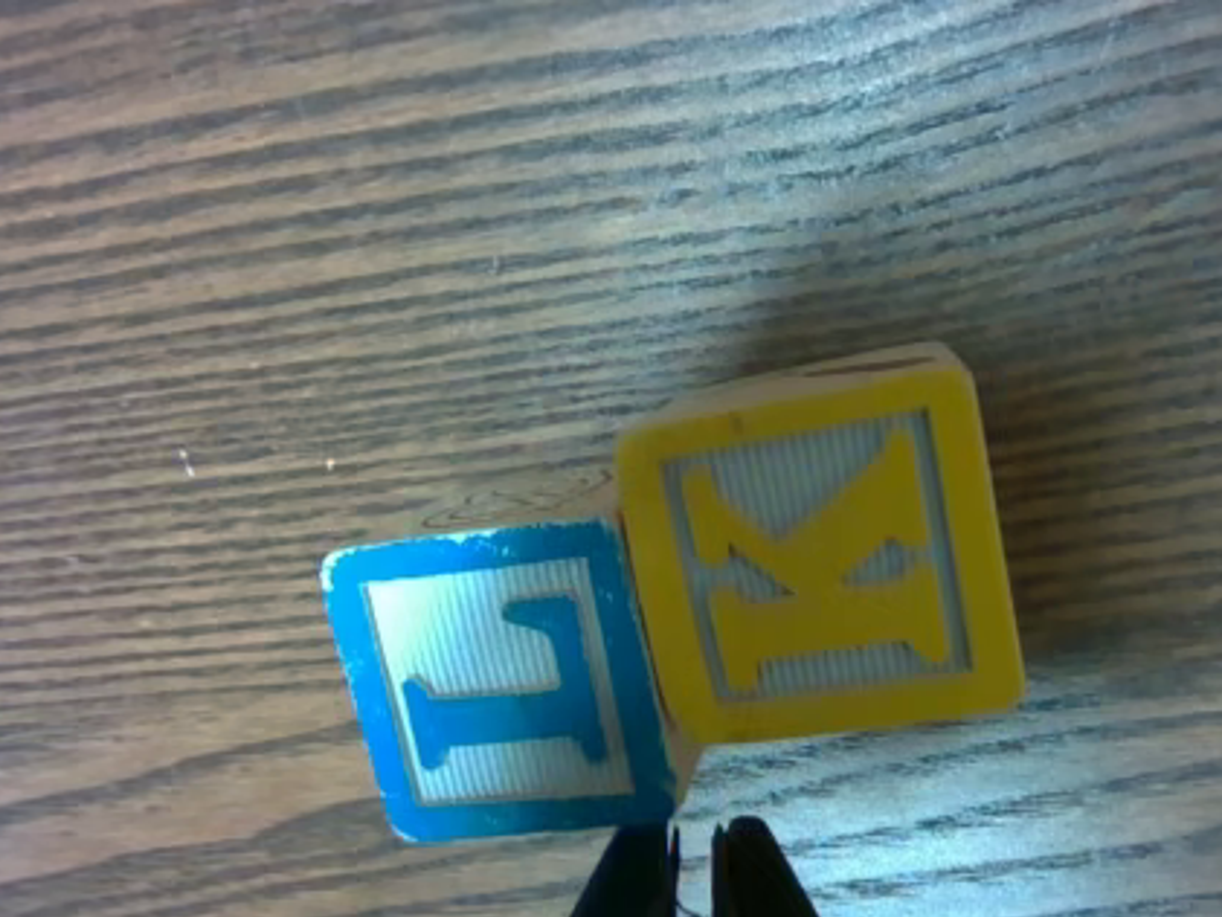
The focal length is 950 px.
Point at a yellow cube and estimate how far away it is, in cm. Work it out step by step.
Location: (802, 477)
Edge pixels: (638, 582), (995, 520)
Span in the image = sqrt((995 - 638)**2 + (582 - 520)**2) = 362 px
Actual span ~ 2.9 cm
Distance = focal length * actual span / span in the image = 950 * 2.9 / 362 = 7.6 cm
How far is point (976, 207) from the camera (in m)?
0.098
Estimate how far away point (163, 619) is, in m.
0.126
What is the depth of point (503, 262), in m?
0.107
